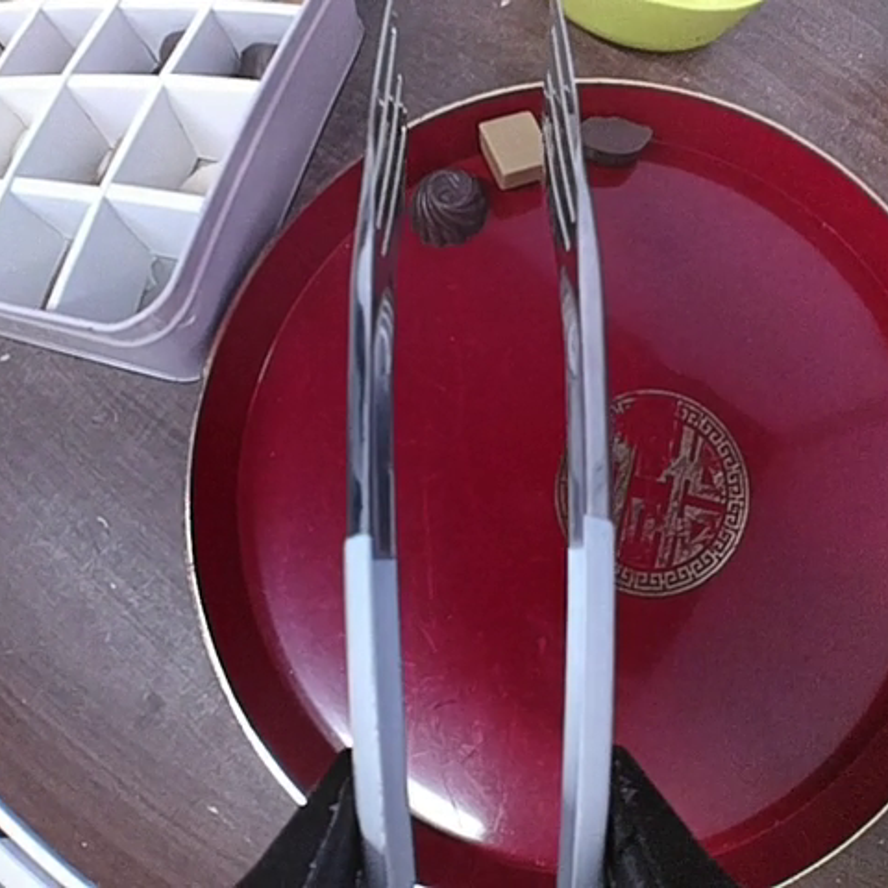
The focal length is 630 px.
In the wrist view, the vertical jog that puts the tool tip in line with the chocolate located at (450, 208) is 7.7 centimetres up.
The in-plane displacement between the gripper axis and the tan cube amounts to 1.1 centimetres right and 10.2 centimetres up.
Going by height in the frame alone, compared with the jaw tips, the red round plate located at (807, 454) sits higher.
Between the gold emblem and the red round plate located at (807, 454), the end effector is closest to the gold emblem.
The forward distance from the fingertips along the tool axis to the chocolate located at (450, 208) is 15.3 centimetres.
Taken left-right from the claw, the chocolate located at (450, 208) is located 1.0 centimetres left.
